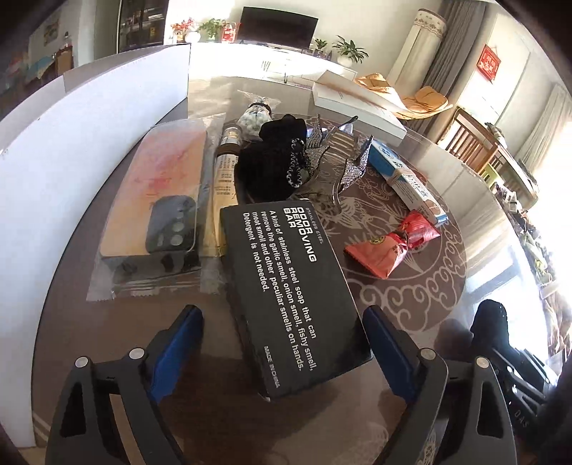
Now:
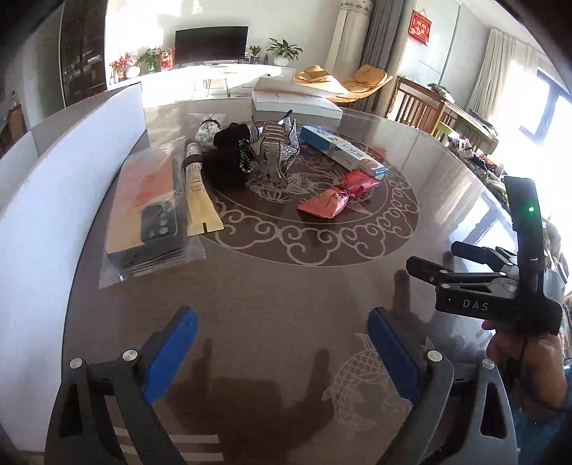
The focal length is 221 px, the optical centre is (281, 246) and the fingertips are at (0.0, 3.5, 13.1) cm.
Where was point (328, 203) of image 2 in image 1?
[385, 256]
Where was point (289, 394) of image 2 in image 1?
out of view
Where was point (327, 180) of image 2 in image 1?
[383, 216]
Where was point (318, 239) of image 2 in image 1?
[360, 298]
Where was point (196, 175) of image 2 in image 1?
[227, 172]
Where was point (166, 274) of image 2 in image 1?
[170, 300]
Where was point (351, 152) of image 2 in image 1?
[415, 187]
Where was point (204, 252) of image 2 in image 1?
[220, 285]
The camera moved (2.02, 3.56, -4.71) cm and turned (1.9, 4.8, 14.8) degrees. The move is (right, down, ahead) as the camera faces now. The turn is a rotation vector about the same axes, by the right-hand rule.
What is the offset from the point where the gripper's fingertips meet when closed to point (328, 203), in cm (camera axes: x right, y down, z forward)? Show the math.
In image 1: (385, 256)
Lens distortion: small
Without the rotation = (385, 256) rotated by (-1.9, -4.8, -14.8) degrees = (363, 239)
Disparity in y = 239 - 203 = 36 px
Pixels from centre = 239 - 246 = -7 px
Depth = (focal length * move down - pixels from centre * move ahead) / disparity = (221 * 3.56 - (-7) * (-4.71)) / 36 = (786.76 - 32.97) / 36 = 753.79 / 36 = 20.9 cm
Right of the camera ~ 4.6 cm
Down from the camera ~ -4.2 cm
From the fingertips = (right, down, depth) - fingertips = (4.6, -4.2, 20.9) - (0.0, 3.5, 13.1) = (4.6, -7.7, 7.8) cm
Is that point where the fingertips would close? no
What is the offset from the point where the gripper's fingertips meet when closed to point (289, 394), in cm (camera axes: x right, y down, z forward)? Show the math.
In image 1: out of view, so can't triangulate
Depth ~ 11.9 cm
Right of the camera ~ 0.5 cm
Down from the camera ~ 9.5 cm
From the fingertips = (right, down, depth) - fingertips = (0.5, 9.5, 11.9) - (0.0, 3.5, 13.1) = (0.5, 6.0, -1.2) cm
Is that point where the fingertips would close? no
